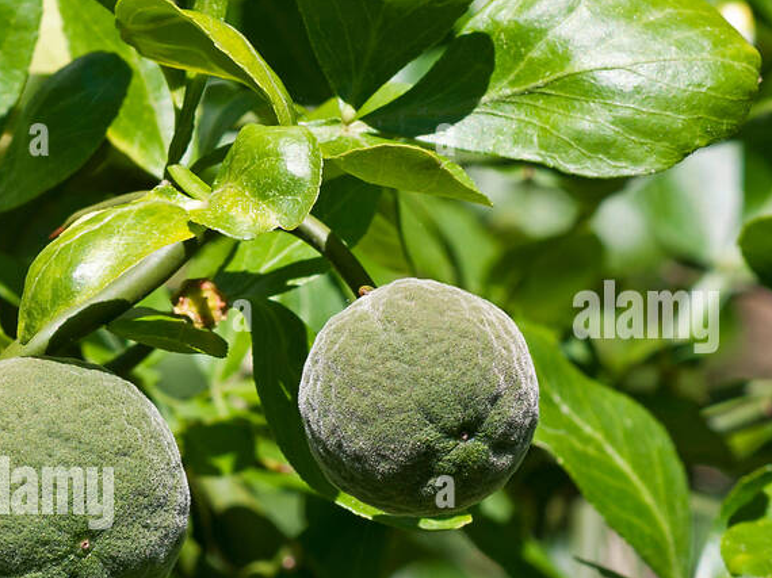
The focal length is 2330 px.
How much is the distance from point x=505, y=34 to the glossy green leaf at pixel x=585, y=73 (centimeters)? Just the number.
1.3
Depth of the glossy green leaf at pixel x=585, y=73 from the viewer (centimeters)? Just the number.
32.6
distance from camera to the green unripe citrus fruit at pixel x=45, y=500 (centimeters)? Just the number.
30.3
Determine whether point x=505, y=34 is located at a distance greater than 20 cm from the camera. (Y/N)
Y
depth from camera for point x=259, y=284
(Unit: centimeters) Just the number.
34.8
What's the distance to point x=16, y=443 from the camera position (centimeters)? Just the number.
30.3
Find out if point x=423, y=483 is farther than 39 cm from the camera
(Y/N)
N
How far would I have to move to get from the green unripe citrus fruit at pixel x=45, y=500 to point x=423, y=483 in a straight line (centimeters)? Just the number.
5.2
